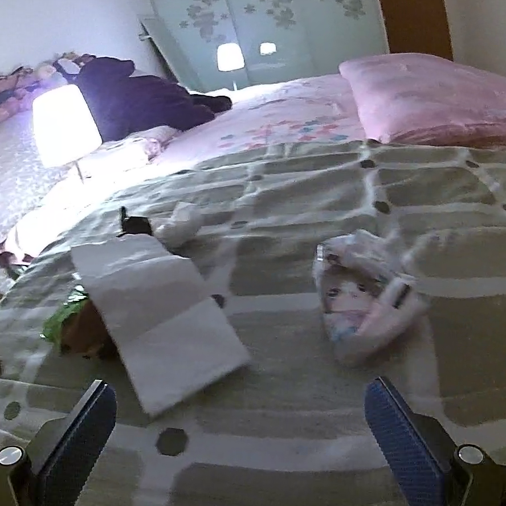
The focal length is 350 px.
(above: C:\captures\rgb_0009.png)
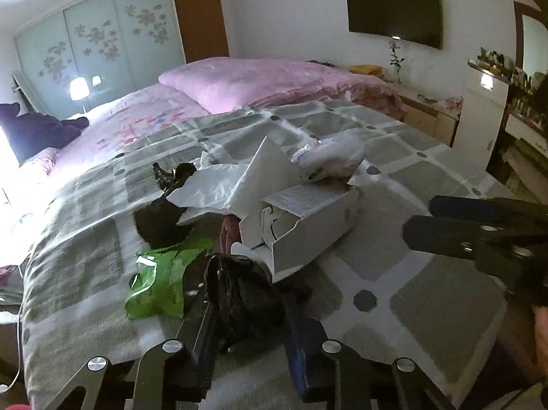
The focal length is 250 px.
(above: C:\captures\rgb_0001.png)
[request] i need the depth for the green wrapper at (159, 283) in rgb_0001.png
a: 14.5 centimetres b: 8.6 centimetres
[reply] a
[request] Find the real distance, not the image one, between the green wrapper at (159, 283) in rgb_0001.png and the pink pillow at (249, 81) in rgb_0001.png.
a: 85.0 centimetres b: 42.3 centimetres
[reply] a
